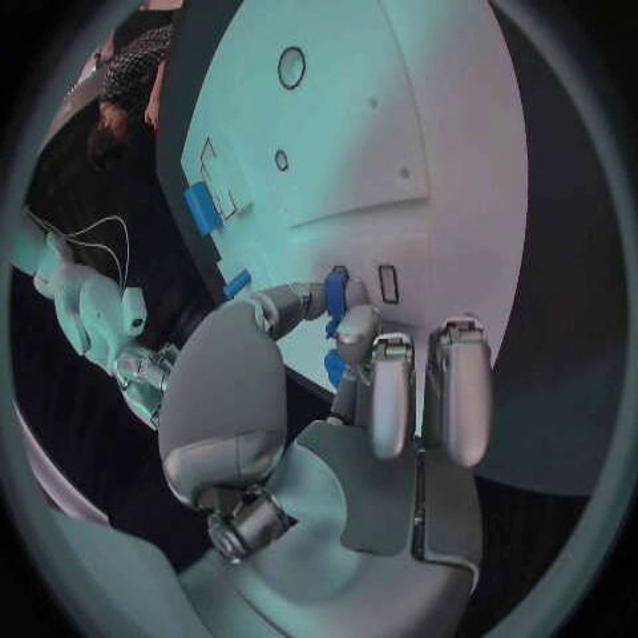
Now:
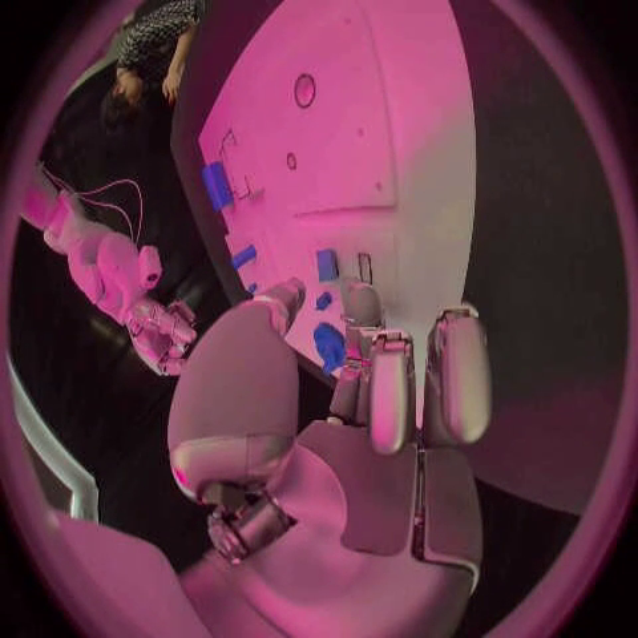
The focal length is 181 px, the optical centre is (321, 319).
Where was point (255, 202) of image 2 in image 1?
[244, 219]
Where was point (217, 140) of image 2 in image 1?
[197, 154]
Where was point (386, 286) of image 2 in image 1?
[416, 304]
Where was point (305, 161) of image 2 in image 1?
[298, 156]
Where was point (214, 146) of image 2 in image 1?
[196, 163]
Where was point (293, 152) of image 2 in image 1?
[282, 148]
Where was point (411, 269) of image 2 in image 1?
[450, 279]
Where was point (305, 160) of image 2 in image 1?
[298, 155]
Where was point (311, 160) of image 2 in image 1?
[307, 152]
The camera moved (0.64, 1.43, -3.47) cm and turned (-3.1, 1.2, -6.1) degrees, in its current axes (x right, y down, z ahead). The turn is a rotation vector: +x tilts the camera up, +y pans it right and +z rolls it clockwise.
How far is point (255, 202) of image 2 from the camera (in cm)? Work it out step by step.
In image 1: (244, 219)
Lens distortion: too large to triangulate
Depth ≈ 20.8 cm
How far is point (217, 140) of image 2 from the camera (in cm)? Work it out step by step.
In image 1: (197, 154)
Lens distortion: too large to triangulate
Depth ≈ 19.1 cm
